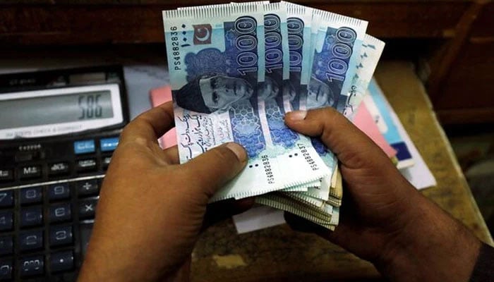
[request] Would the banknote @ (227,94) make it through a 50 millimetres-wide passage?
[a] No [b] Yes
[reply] a
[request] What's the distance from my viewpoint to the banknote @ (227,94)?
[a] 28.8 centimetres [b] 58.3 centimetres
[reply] b
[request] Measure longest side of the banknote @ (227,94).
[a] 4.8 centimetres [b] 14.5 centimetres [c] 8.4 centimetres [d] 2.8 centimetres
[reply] b
